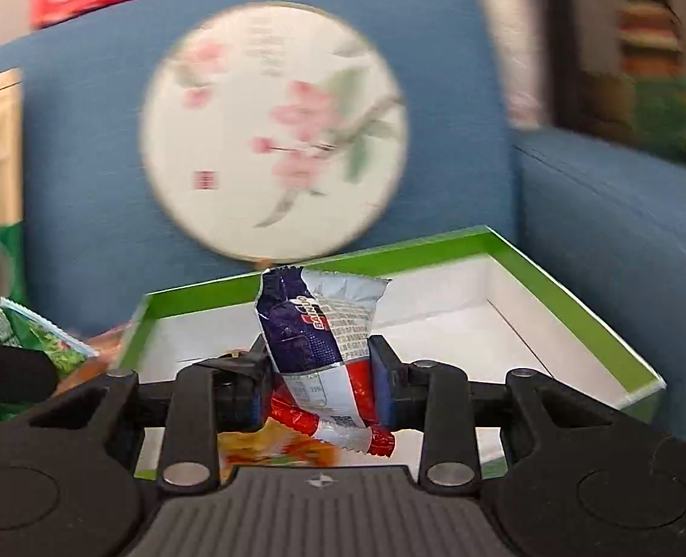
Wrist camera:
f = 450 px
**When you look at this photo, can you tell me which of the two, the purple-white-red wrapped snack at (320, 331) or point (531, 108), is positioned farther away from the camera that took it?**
It's point (531, 108).

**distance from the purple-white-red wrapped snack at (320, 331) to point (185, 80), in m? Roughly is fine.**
I get 0.27 meters.

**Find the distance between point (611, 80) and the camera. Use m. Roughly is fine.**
Approximately 0.37 meters.

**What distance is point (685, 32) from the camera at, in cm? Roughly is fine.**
Depth: 32 centimeters.

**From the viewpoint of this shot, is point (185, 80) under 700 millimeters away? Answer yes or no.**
Yes.

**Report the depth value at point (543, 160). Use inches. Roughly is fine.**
The camera is 13 inches from point (543, 160).

